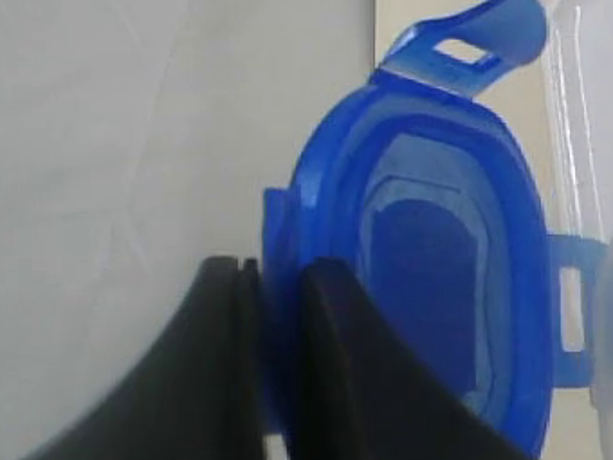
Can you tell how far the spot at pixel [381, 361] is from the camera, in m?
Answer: 0.094
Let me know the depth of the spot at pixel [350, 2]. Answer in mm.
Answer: 682
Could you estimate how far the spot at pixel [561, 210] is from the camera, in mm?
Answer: 457
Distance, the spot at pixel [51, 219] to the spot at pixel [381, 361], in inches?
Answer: 19.7
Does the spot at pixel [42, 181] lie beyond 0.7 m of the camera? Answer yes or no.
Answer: no
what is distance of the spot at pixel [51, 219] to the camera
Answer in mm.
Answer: 564
